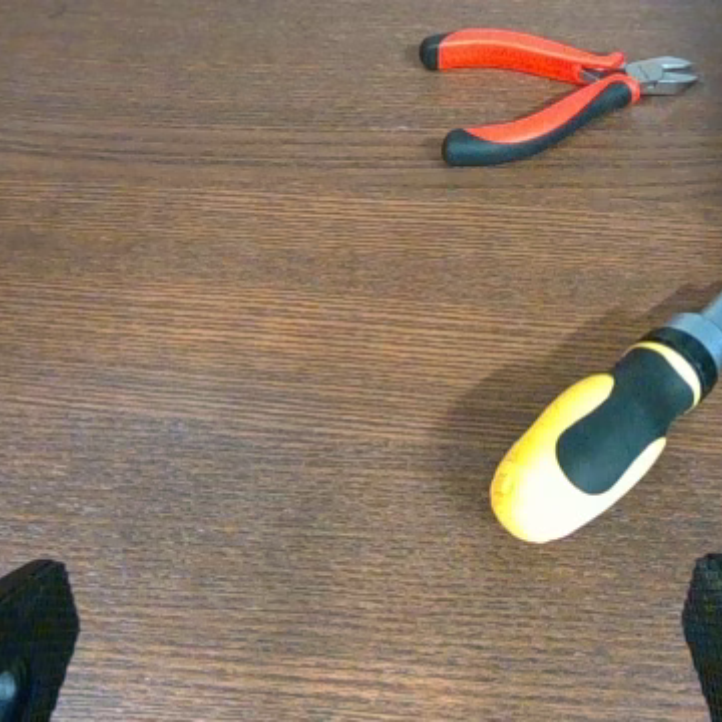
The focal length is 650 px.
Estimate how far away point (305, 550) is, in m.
0.184
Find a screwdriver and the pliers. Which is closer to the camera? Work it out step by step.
Screwdriver: at (586, 452), depth ≈ 16.3 cm
Pliers: at (616, 81), depth ≈ 25.2 cm
Compare the depths: 16.3 < 25.2
Closer to the camera: screwdriver
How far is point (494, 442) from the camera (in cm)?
19.7
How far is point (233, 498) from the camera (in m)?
0.192
